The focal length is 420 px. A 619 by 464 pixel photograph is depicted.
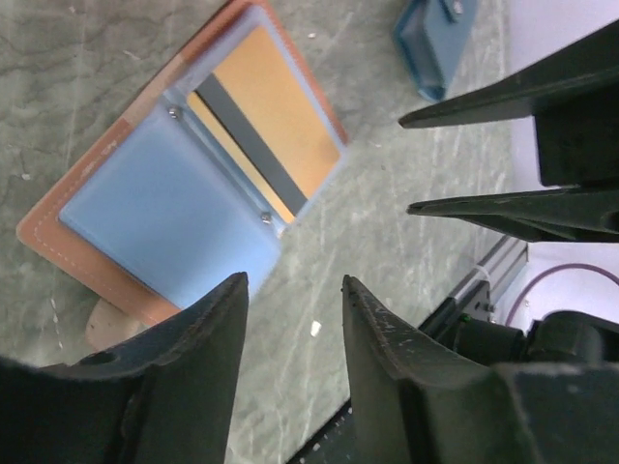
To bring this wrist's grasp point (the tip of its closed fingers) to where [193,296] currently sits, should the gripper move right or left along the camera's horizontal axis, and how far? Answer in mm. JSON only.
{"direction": "left", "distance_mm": 46}

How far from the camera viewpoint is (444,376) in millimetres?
63

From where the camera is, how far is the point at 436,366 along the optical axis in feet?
0.23

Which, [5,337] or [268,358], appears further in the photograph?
[268,358]

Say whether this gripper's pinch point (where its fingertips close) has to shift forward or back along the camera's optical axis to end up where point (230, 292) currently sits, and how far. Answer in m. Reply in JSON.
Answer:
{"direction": "back", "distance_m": 0.028}

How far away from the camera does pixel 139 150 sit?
0.16m

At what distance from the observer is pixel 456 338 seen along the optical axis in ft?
1.37

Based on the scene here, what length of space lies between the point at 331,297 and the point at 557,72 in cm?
18.2

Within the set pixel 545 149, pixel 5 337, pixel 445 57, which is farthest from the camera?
pixel 445 57

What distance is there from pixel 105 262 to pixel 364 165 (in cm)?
19.2

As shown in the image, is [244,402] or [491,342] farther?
[491,342]

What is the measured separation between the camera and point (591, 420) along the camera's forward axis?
3.1cm

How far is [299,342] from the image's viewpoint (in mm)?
263

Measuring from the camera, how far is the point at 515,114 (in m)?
0.19

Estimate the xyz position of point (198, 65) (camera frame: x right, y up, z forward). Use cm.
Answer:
(-4.8, 7.2, 18.0)

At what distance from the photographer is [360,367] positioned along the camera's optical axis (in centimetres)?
9.8

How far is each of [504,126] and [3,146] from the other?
529 mm

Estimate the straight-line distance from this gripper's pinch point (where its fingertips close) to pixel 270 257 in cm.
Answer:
7.1

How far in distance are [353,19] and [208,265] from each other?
0.640 ft

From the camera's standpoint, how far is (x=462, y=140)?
0.43 meters

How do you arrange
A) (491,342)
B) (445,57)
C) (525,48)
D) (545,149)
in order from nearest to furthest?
(545,149), (445,57), (491,342), (525,48)

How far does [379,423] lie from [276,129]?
16.4 cm

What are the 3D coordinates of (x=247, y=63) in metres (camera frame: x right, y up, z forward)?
(-0.029, 0.078, 0.192)

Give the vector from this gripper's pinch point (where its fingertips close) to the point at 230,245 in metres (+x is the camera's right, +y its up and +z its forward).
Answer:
(-0.032, 0.012, 0.048)

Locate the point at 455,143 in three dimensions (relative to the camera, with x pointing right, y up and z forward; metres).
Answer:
(0.146, 0.088, 0.417)

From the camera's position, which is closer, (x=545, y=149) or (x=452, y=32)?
(x=545, y=149)

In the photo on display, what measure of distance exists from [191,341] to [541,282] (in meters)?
0.69
